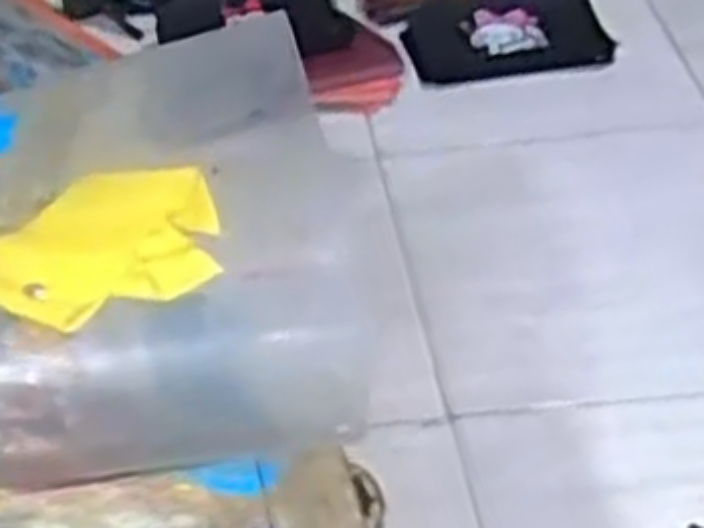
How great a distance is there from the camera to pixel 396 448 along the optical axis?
1253mm

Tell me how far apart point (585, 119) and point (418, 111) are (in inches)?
7.23

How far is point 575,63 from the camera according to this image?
161.4cm

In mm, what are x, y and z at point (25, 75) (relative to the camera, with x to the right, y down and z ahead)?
(-160, -93, 637)

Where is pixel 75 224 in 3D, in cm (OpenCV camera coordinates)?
(-12.2, -1.7, 58.1)

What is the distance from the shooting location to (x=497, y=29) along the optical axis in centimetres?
162.3

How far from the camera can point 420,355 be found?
1330 millimetres

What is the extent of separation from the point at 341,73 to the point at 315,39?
0.169 ft

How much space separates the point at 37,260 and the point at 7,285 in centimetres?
1.7

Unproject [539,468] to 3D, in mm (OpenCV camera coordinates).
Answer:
(160, 180, 1248)

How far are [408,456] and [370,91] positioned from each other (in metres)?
0.493

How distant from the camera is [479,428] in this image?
127.6 cm

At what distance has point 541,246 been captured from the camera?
1448 mm

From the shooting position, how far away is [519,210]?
58.12 inches

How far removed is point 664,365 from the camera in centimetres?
133.9

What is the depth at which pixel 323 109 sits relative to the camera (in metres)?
1.521
